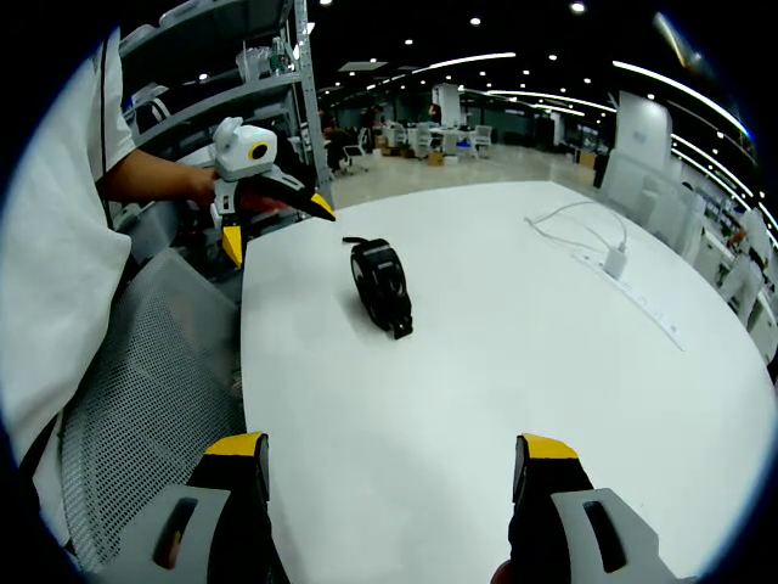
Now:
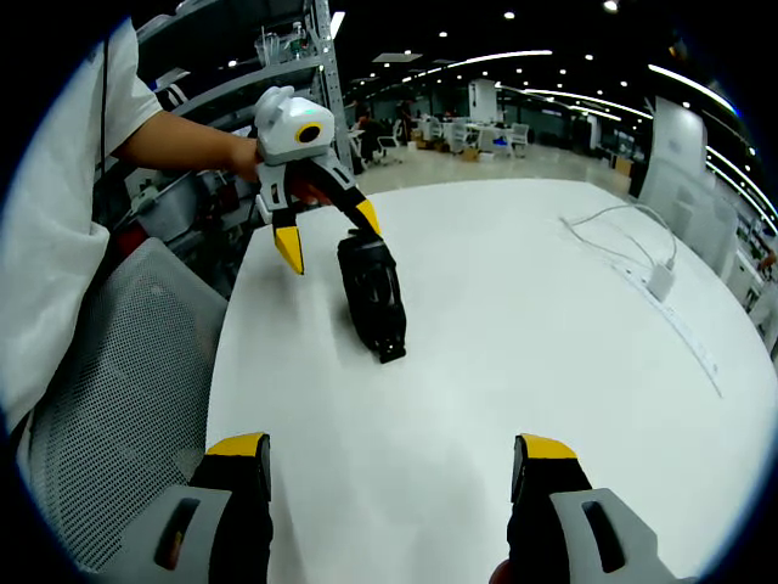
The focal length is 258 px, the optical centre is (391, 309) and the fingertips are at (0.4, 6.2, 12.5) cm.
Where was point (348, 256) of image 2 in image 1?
[362, 257]
